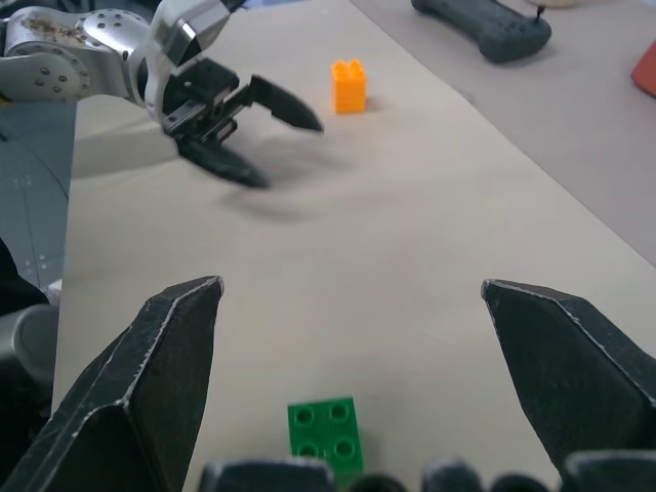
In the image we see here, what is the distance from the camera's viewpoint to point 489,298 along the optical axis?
10.0 cm

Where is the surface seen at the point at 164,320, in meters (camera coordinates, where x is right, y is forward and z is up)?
(-0.028, 0.071, -0.013)

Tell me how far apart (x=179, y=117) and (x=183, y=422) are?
0.274 metres

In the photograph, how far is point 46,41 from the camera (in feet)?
0.985

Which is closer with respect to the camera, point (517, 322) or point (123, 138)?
point (517, 322)

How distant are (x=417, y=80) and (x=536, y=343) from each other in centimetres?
42.8

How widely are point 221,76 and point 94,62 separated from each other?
0.098 metres

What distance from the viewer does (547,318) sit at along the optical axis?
0.253ft

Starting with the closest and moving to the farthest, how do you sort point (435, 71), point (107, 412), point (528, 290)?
point (107, 412)
point (528, 290)
point (435, 71)

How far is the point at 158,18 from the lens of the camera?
0.260m

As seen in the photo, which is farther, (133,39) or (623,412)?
(133,39)

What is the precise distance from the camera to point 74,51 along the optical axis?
0.307m

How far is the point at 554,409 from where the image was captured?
0.076m

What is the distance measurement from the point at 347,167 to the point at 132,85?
0.185m

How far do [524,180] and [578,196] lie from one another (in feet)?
0.138

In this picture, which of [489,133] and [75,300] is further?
[489,133]

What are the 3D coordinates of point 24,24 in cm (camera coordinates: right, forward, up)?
(-22.4, 30.3, 16.6)

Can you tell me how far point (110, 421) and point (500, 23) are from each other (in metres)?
0.549

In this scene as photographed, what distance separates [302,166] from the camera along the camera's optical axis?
0.356 metres

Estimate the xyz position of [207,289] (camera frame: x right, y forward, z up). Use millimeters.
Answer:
(-26, 92, -10)

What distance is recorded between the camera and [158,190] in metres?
0.343

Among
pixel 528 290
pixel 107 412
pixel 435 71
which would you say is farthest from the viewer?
pixel 435 71

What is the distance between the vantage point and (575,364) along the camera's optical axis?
0.229 ft
